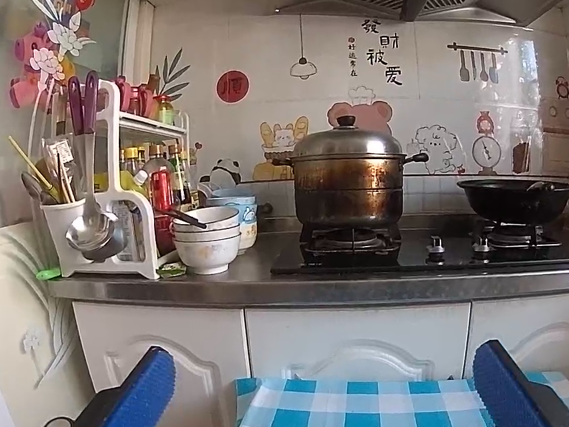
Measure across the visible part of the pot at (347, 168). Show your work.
Physical size ≈ 27.3 cm
Opposite edges: (293, 151), (402, 208)
Size in pixels = sqrt((402 - 293)^2 + (208 - 151)^2) = 123 px
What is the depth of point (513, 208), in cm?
77.4
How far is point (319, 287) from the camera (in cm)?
60.7
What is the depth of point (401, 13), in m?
0.96
